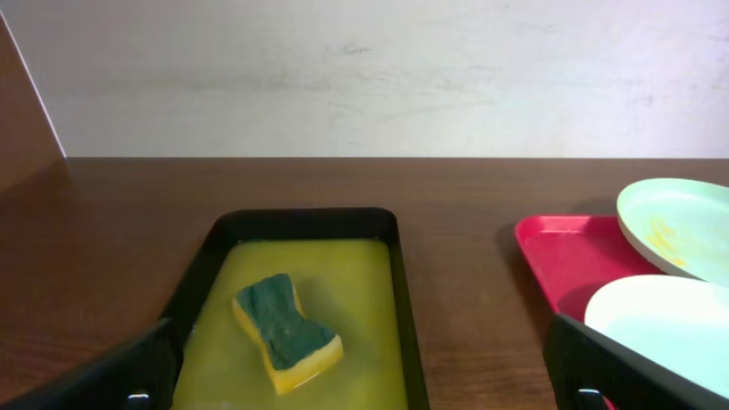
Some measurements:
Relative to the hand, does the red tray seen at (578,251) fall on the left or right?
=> Right
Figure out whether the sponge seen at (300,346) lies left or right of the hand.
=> Left
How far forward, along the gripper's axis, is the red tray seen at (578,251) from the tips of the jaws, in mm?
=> 265 millimeters
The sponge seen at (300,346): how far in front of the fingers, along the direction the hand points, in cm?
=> 12.1 centimeters
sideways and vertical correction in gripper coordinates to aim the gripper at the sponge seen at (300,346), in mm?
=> Left by 46 millimeters, down by 133 millimeters
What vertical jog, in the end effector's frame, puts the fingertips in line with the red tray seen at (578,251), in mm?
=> Down by 146 millimeters
